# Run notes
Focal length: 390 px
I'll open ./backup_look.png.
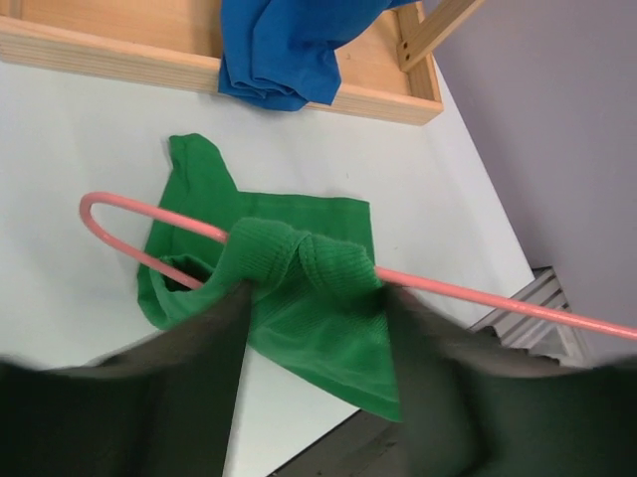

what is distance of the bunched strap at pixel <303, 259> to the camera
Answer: around 139 mm
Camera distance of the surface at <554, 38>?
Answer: around 603 mm
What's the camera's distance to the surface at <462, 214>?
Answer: around 659 mm
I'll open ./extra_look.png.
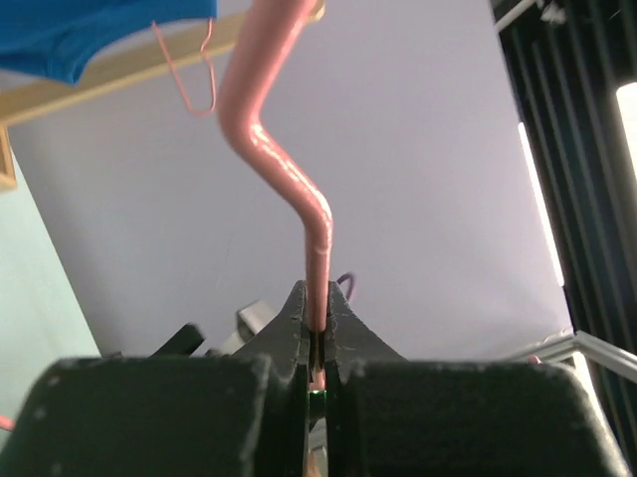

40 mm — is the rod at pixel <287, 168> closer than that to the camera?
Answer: nope
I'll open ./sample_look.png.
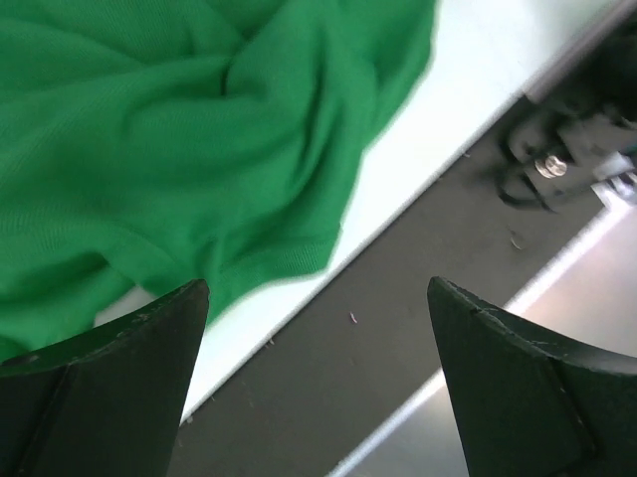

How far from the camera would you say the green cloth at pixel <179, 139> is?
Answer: around 180 mm
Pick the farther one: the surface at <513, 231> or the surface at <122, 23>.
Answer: the surface at <513, 231>
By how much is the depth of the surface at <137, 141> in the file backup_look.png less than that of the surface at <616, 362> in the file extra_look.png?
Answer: 340 mm
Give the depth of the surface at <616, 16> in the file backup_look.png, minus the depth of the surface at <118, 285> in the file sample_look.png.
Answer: 324 mm
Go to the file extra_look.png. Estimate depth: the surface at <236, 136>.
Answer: around 76 mm
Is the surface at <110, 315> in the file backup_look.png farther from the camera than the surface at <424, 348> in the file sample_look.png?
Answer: yep
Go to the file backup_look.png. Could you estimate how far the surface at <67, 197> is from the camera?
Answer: around 397 mm
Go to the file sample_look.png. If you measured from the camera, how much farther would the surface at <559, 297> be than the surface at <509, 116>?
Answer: around 49 mm
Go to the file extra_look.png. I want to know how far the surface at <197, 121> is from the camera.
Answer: around 751 mm
